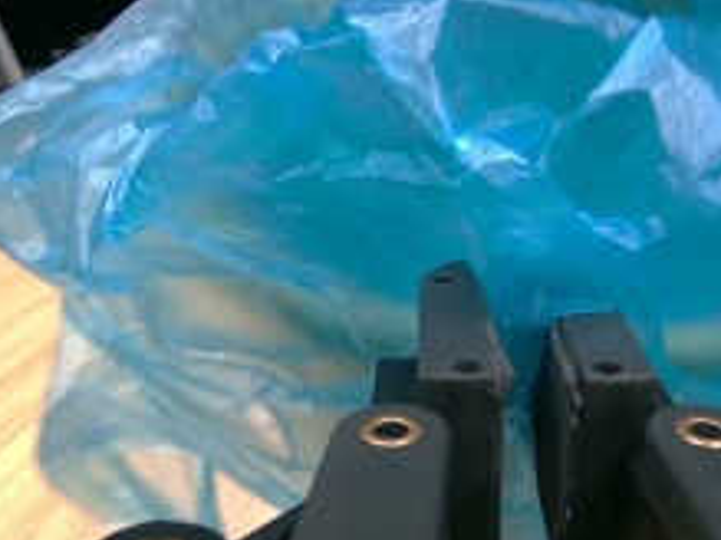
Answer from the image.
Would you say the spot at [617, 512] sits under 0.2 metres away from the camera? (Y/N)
Y
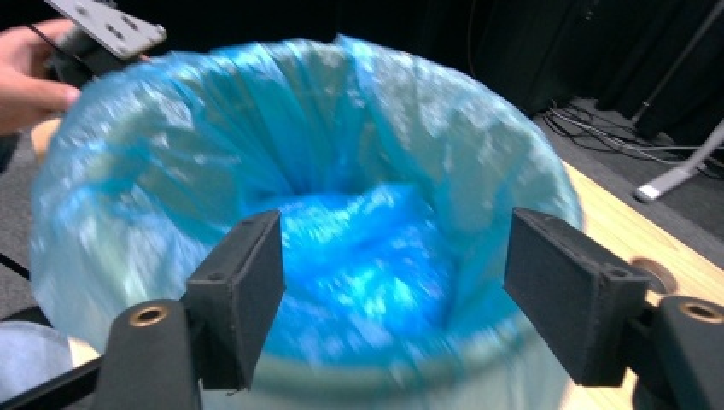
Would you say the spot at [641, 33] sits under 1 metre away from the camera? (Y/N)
N
